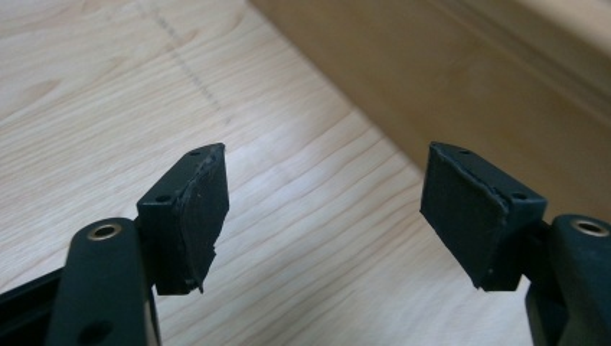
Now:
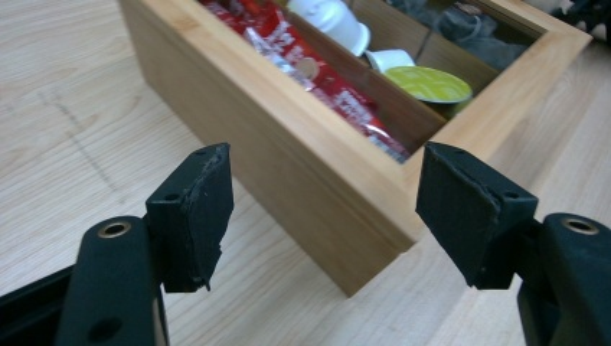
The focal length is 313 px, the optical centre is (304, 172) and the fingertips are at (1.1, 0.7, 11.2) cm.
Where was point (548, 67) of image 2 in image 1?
out of view
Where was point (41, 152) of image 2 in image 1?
[140, 62]
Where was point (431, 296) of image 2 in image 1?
out of view
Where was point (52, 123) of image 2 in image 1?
[151, 35]
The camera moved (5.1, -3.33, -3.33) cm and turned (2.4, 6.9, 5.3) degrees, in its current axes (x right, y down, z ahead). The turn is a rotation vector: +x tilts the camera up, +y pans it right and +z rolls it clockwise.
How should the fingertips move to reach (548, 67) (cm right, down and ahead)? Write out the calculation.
Match in image 1: out of view, so can't triangulate
Depth ≈ 18.3 cm
Right of the camera ≈ 14.5 cm
Down from the camera ≈ -6.2 cm
From the fingertips = (right, down, depth) − fingertips = (14.5, -6.2, 18.3) − (1.1, 0.7, 11.2) = (13.4, -6.9, 7.1) cm
Between the fingers? no
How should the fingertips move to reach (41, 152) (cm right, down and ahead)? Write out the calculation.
Match in image 1: (140, 62)
Lens distortion: small
Corrected for the turn = (140, 62) rotated by (-2.4, -6.9, -5.3) degrees = (81, 87)
Disparity in y = 87 − 152 = -65 px
Pixels from centre = 87 − 172 = -85 px
Depth = (focal length × move down − pixels from centre × move ahead) / disparity = (313 × (-3.33) − (-85) × (-3.33)) / (-65) = (-1042.29 − 283.05) / (-65) = -1325.34 / (-65) = 20.4 cm
Right of the camera ≈ -17.4 cm
Down from the camera ≈ -1.3 cm
From the fingertips = (right, down, depth) − fingertips = (-17.4, -1.3, 20.4) − (1.1, 0.7, 11.2) = (-18.5, -2.0, 9.2) cm
Between the fingers? no
